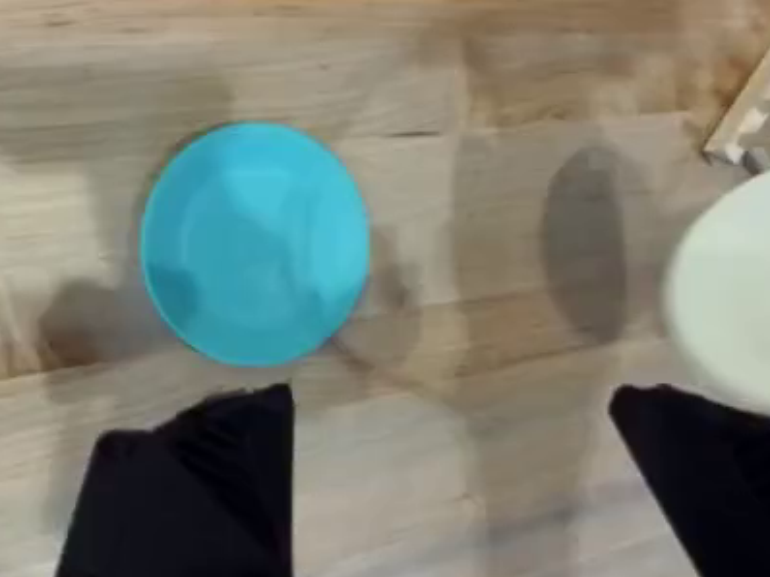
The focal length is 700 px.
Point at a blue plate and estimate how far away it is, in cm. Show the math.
Position in the image: (254, 221)
Edges: (255, 122), (255, 364)
Apparent span = 364 − 122 = 242 px
True span ≈ 11.4 cm
Depth = focal length × true span ÷ apparent span = 700 × 11.4 ÷ 242 = 33.0 cm
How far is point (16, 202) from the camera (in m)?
0.30
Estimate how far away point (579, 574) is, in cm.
46.7
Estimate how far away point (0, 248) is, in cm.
30.3
